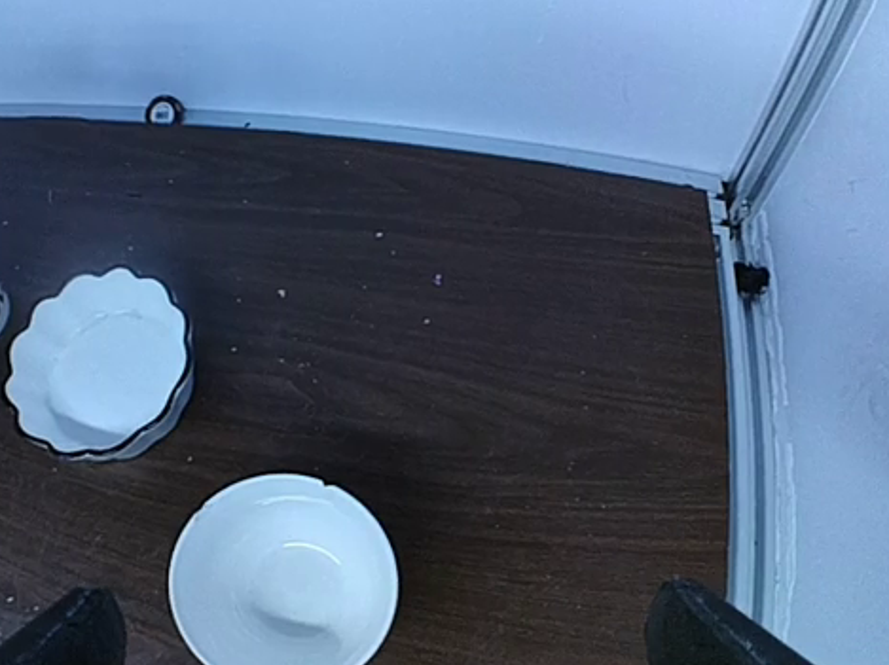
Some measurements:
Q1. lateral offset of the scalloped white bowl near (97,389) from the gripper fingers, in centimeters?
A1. Left: 19.6 cm

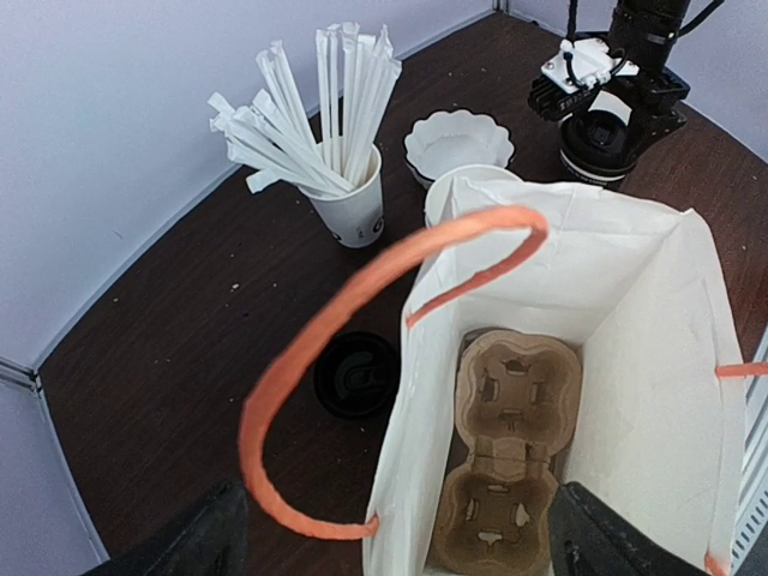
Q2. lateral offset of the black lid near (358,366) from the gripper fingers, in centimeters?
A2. Left: 4.2 cm

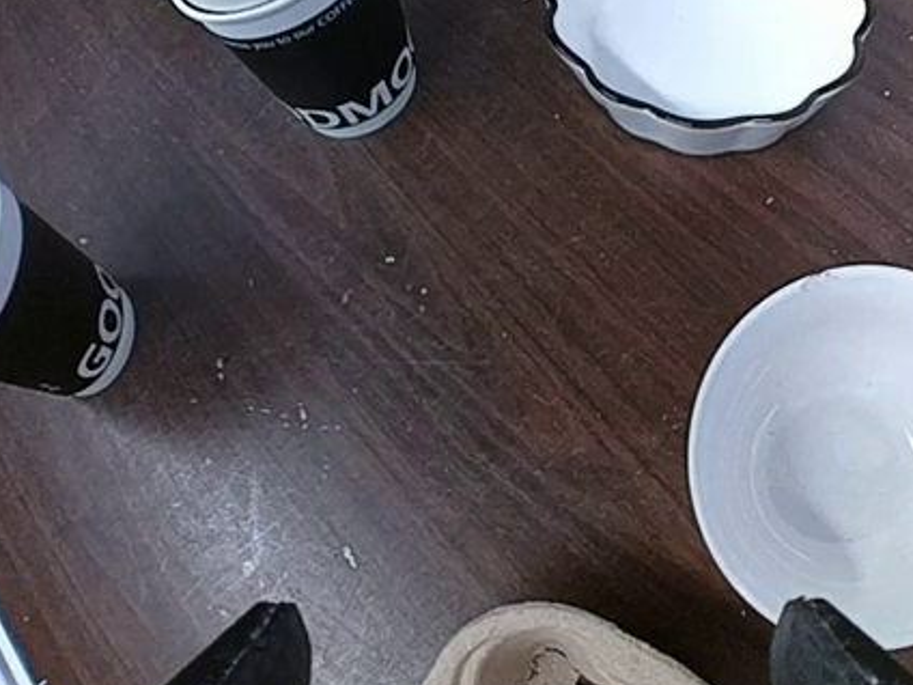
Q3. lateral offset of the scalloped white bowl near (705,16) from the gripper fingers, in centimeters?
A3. Right: 8.0 cm

